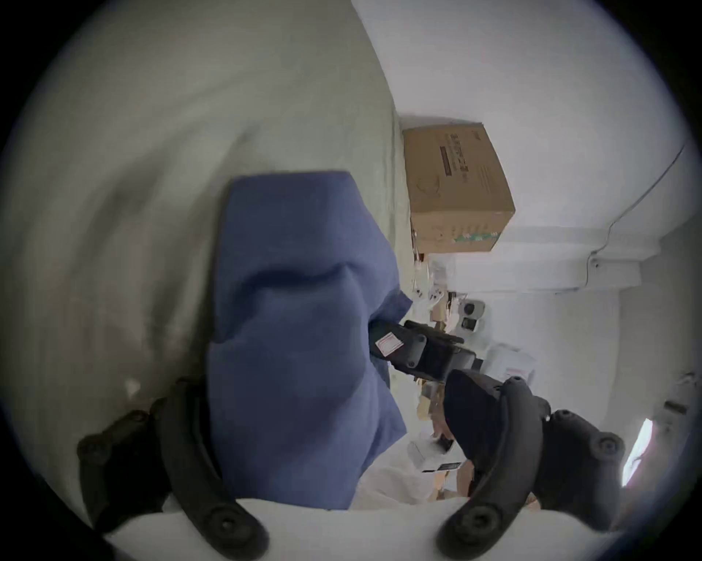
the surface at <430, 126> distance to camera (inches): 36.0
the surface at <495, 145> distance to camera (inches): 36.1
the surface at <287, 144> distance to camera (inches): 4.1
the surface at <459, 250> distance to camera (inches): 45.9
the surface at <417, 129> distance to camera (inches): 37.1
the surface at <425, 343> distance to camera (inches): 7.2
